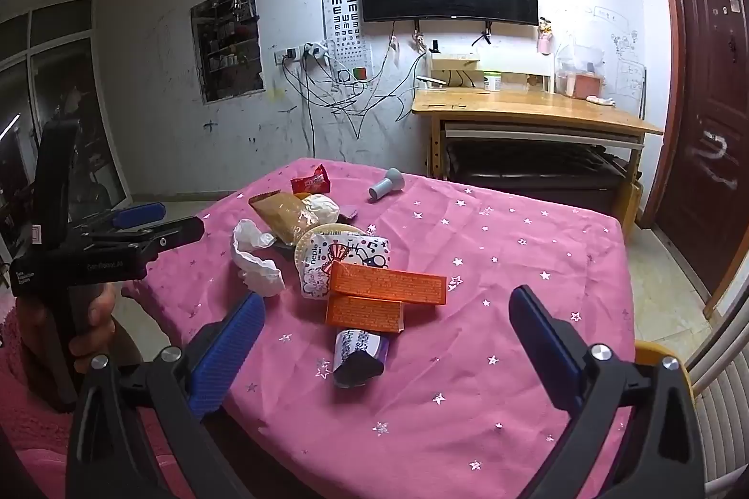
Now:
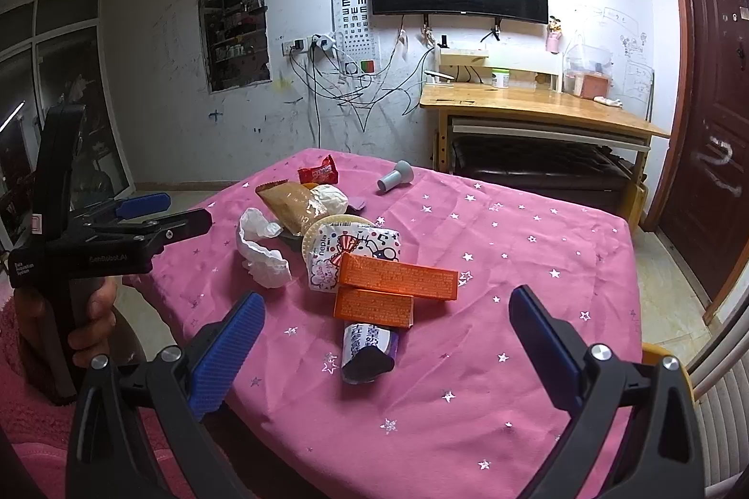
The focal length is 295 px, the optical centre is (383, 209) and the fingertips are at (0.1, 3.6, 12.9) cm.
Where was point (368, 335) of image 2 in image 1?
[358, 340]
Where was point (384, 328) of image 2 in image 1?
[374, 334]
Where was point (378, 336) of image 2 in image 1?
[368, 341]
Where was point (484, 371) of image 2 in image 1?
[474, 373]
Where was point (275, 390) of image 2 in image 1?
[270, 395]
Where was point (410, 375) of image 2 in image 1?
[401, 378]
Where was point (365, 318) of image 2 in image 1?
[356, 324]
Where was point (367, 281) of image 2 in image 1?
[357, 288]
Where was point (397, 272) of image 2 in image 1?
[387, 279]
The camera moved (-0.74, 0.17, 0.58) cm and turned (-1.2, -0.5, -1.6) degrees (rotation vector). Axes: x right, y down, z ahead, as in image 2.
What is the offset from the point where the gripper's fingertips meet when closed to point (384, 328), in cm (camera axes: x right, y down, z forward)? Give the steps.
Match in image 1: (374, 334)
Lens distortion: small
With the camera's turn undone = (374, 334) rotated by (1.2, 0.5, 1.6) degrees = (373, 326)
Shift in x = 373 - 384 = -11 px
Pixels from centre = 373 - 383 = -10 px
Depth = (focal length * move right - pixels from centre * move ahead) / shift = (295 * (-0.74) - (-10) * 0.58) / (-11) = (-218.3 - (-5.8)) / (-11) = -212.5 / (-11) = 19.3 cm
Right of the camera: about 0.0 cm
Down from the camera: about 8.3 cm
From the fingertips = (right, down, depth) - fingertips = (0.0, 8.3, 19.3) - (0.1, 3.6, 12.9) = (-0.1, 4.7, 6.4) cm
Between the fingers? no
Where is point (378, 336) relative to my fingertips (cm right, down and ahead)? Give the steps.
Match in image 1: (368, 341)
Lens distortion: too large to triangulate
Depth by eye: about 17.5 cm
Right of the camera: about -0.3 cm
Down from the camera: about 8.1 cm
From the fingertips = (right, down, depth) - fingertips = (-0.3, 8.1, 17.5) - (0.1, 3.6, 12.9) = (-0.4, 4.5, 4.6) cm
Between the fingers? no
